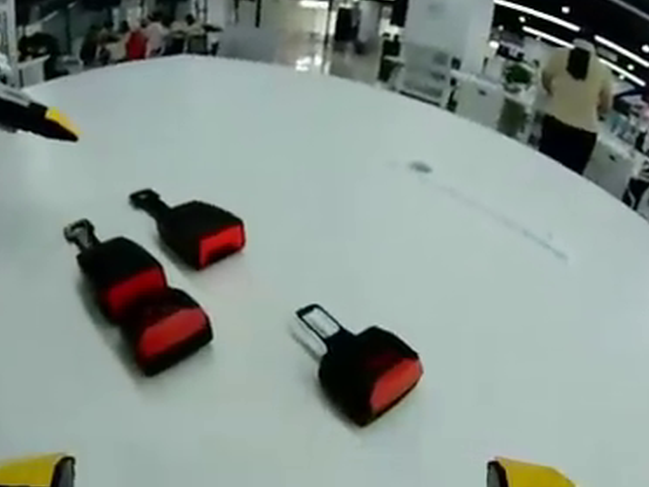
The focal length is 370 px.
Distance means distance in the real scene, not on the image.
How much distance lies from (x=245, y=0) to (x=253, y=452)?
6609 millimetres

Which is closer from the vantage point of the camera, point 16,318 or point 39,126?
point 16,318

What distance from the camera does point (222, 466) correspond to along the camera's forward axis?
6.26 inches

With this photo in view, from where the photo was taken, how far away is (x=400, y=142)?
26.18 inches

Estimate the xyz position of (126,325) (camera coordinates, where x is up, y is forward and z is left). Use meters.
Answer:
(-0.047, 0.192, 0.116)

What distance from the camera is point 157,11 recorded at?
5.016m

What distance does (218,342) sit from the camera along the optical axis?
22.8 centimetres

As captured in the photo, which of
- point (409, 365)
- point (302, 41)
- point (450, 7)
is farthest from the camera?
point (302, 41)

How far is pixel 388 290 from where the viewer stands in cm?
30.1

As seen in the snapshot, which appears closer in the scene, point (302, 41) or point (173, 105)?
point (173, 105)

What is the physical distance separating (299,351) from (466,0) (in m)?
4.809

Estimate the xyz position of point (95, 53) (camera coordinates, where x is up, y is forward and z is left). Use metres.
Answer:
(2.886, 4.077, 3.123)

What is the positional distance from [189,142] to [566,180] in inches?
32.53

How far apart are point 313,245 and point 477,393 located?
0.621 feet

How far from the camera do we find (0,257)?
0.829ft

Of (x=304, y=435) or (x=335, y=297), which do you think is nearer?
(x=304, y=435)

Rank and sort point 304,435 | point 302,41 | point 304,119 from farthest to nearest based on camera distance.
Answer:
point 302,41 → point 304,119 → point 304,435

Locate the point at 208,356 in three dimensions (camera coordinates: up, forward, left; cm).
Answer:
(-7.1, 21.6, 7.2)

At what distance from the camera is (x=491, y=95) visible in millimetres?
2676

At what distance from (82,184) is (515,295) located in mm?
507

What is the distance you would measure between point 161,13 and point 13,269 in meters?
6.716

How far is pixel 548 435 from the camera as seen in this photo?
0.205 m

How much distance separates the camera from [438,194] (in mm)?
488
